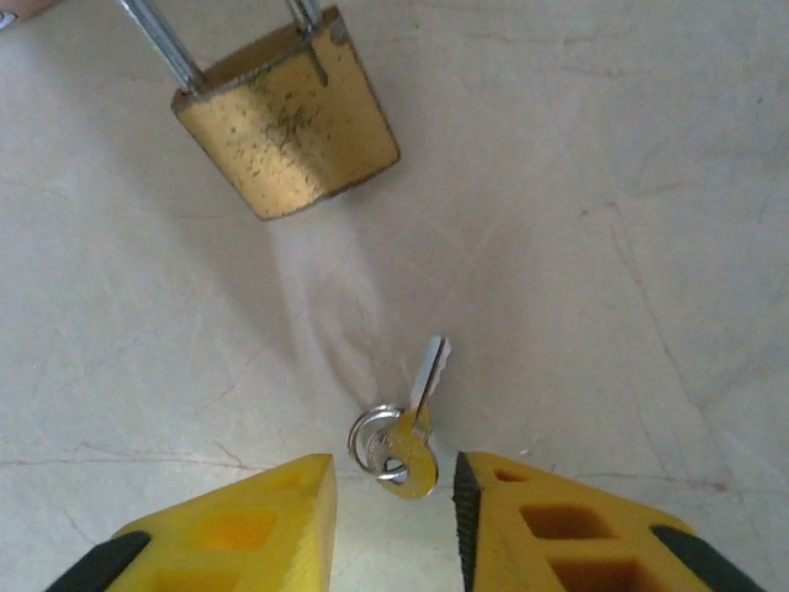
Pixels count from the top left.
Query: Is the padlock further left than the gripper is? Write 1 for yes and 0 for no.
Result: 1
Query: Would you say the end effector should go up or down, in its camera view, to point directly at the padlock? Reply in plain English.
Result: Going by the hand-eye camera, the hand must shift toward the padlock up.
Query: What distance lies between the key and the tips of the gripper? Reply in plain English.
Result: The key sits 0.010 metres from the gripper's fingertips.
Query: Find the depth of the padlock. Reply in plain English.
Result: From where the picture was taken, the padlock is about 0.077 metres away.
